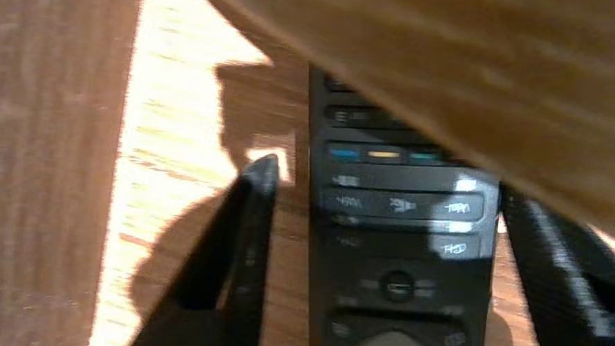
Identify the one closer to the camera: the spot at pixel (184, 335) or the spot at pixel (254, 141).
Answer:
The spot at pixel (184, 335)
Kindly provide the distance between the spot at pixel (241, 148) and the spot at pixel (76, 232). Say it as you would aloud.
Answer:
Five centimetres
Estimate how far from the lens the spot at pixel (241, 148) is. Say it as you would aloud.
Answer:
Thirteen centimetres
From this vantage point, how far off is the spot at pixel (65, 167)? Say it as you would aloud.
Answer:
Twelve centimetres
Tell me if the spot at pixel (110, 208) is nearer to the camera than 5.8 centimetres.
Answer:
No
